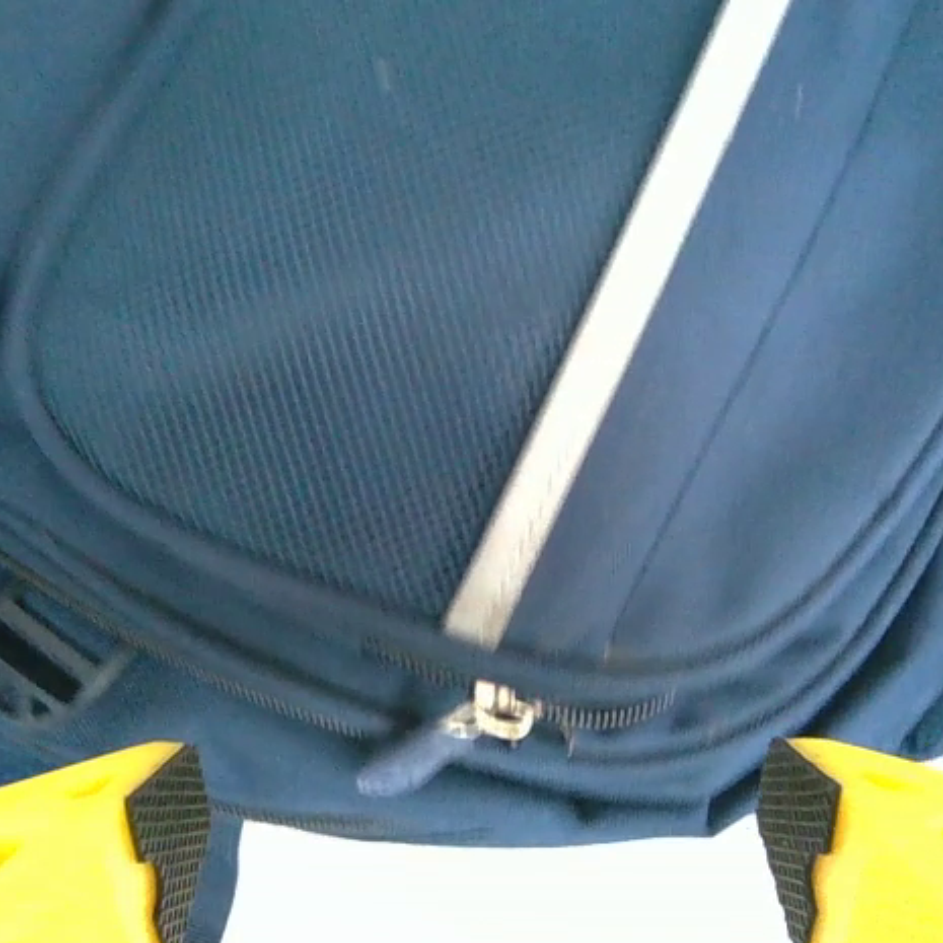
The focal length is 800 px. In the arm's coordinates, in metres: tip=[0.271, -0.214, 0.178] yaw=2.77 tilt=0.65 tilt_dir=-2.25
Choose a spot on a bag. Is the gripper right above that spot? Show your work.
Bag: at (477, 416)
Going straight down, the gripper lands at: (418, 724)
Error right in the picture ≈ 0.009 m
Error up in the picture ≈ 0.054 m
Picture right, in the arm's axes = (cos(yaw), sin(yaw)) = (cos(2.77), sin(2.77)) = (-0.932, 0.363)
Picture up, in the arm's axes = (-sin(yaw), cos(yaw)) = (-0.363, -0.932)
Move = error right × picture right + error up × picture up = 0.009 × (-0.932, 0.363) + 0.054 × (-0.363, -0.932) = (-0.028, -0.047) m
Target = tip + move = (0.271, -0.214) + (-0.028, -0.047) = (0.243, -0.261) m
Distance to move = √((-0.028)² + (-0.047)²) = 0.055 m
Lined up (within 0.02 m)? 0.055 ≥ 0.02, so no
